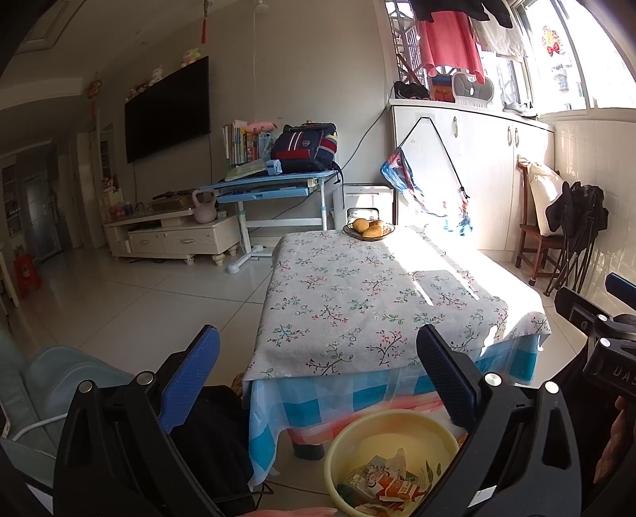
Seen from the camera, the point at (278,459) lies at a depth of 46.5 centimeters.
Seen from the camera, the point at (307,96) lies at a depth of 142.3 centimeters.
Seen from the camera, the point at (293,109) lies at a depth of 148.0 centimeters.
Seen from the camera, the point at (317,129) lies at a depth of 121.7 centimeters.
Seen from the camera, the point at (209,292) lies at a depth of 133.1 centimeters.
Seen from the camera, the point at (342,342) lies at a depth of 30.2 centimeters.
